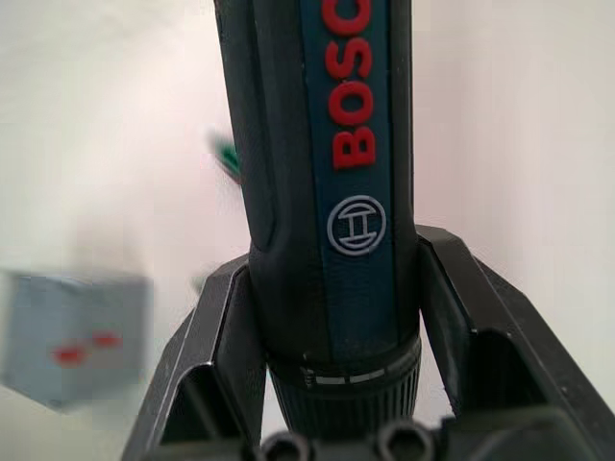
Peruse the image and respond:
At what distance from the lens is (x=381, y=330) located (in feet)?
0.252

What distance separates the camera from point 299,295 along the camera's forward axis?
0.073m

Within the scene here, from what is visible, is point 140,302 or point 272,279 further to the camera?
point 140,302

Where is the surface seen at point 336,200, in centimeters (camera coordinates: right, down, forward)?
(0.5, -0.5, 6.6)

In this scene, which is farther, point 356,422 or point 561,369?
point 356,422

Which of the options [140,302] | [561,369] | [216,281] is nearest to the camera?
[561,369]

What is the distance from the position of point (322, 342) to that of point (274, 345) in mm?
12

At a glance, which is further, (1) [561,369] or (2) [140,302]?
(2) [140,302]

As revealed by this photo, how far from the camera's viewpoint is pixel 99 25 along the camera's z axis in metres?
0.222

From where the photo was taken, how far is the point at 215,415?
63 millimetres

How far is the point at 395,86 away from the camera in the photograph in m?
0.064

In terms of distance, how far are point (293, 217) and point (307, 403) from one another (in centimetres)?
4.5

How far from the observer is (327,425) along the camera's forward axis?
84mm

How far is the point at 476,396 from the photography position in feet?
0.209

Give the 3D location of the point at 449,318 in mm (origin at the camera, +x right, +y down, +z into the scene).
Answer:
(25, 16, 66)

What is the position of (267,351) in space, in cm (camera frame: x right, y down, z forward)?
(-0.9, 2.8, 8.5)

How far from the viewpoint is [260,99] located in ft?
0.209

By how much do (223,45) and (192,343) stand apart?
0.053 m

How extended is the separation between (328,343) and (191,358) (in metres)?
0.027

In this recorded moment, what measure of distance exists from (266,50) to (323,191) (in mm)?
25

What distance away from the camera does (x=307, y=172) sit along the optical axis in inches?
2.53

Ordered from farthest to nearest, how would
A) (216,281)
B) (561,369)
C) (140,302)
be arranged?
1. (140,302)
2. (216,281)
3. (561,369)
